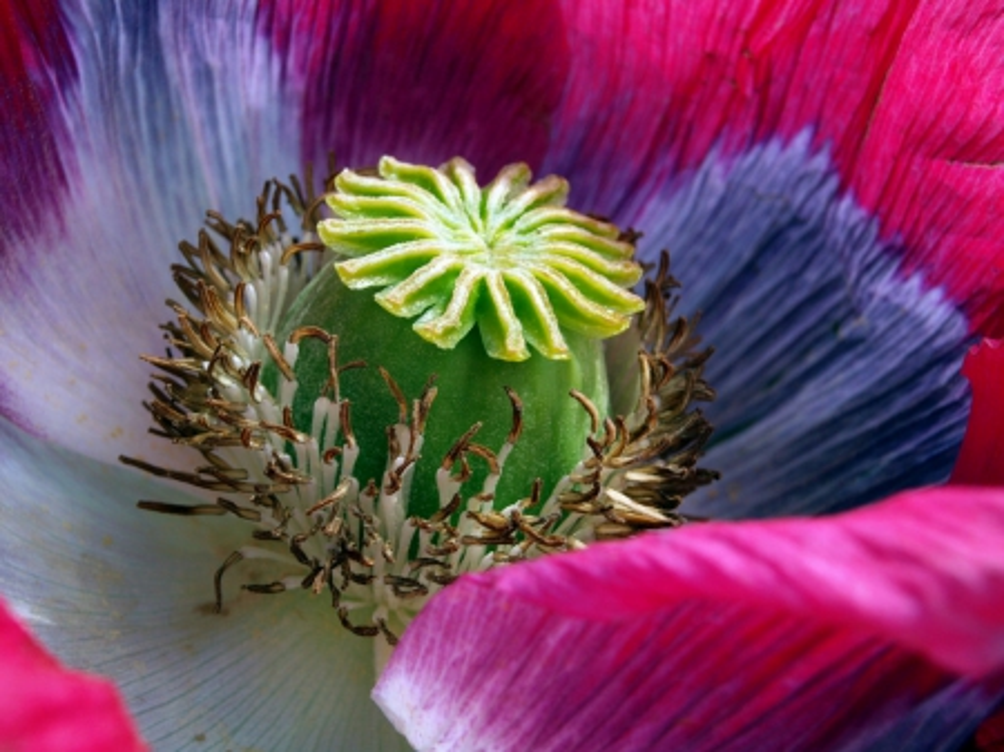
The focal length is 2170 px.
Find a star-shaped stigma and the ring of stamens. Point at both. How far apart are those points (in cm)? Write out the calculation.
Star-shaped stigma: pixel (483, 255), depth ~ 13.4 cm
Ring of stamens: pixel (326, 449), depth ~ 12.7 cm
Difference across the image ~ 1.5 cm
Depth difference = 13.4 - 12.7 = 0.7 cm
Distance = sqrt(difference across the image**2 + depth difference**2) = sqrt(1.5**2 + 0.7**2) = 1.7 cm
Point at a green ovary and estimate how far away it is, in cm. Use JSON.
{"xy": [454, 398], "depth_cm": 12.8}
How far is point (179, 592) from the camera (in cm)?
13.3
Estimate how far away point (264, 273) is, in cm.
13.8
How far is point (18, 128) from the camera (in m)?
0.134
